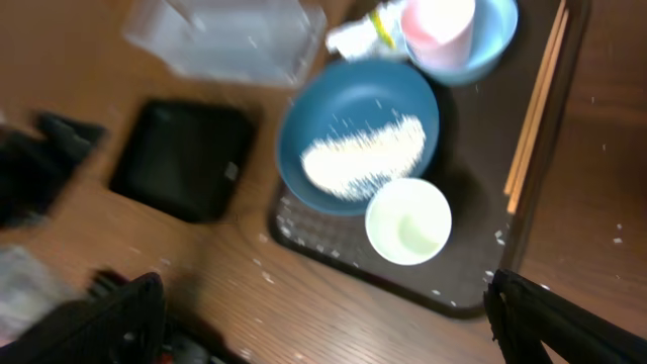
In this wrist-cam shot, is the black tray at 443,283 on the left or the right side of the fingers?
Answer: The answer is right.
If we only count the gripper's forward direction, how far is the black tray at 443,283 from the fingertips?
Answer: 19.7 centimeters.
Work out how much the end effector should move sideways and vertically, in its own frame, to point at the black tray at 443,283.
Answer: Go 12.8 centimeters to the right and 17.0 centimeters down.
